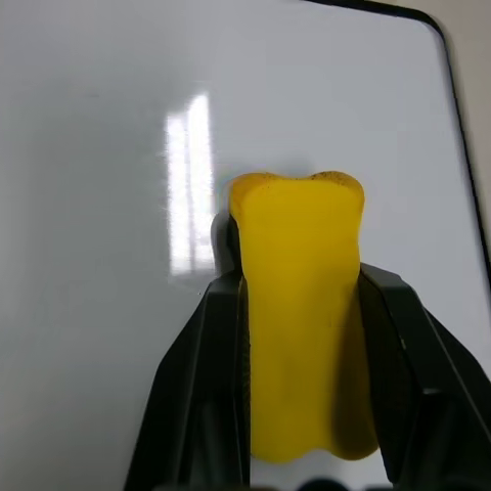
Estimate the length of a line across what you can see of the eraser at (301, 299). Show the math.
True span ≈ 6.1 cm
Edge pixels: (295, 178), (310, 452)
Span in pixels = √((310 - 295)² + (452 - 178)²) = 274 px
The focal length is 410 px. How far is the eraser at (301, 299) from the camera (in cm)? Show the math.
Distance = focal length × true span / span in pixels = 410 × 6.1 / 274 = 9.1 cm
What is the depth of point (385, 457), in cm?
7.7
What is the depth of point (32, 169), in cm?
10.8
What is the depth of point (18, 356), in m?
0.098
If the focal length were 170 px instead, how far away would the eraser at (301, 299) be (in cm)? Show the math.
Distance = focal length × true span / span in pixels = 170 × 6.1 / 274 = 3.8 cm
